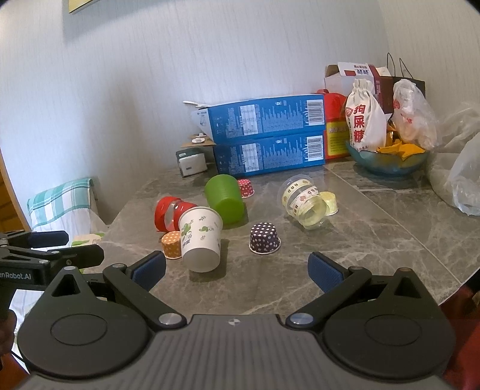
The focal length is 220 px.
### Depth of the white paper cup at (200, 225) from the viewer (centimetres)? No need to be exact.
31

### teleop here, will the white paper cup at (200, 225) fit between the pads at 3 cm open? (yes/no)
no

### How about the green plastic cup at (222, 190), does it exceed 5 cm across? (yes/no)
yes

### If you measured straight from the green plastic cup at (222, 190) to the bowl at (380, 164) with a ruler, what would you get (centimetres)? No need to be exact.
36

